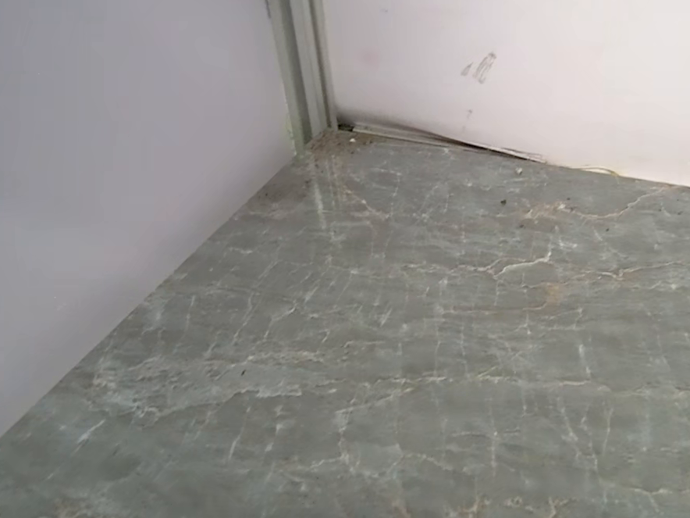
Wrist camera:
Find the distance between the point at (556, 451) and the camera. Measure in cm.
Roughly 21.1 centimetres from the viewpoint.
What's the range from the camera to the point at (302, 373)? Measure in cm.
Around 27.2 centimetres.
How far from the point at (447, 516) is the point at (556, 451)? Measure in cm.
About 5.5 centimetres apart.
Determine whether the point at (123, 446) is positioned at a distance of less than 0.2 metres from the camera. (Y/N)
N
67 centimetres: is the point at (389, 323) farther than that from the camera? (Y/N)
N
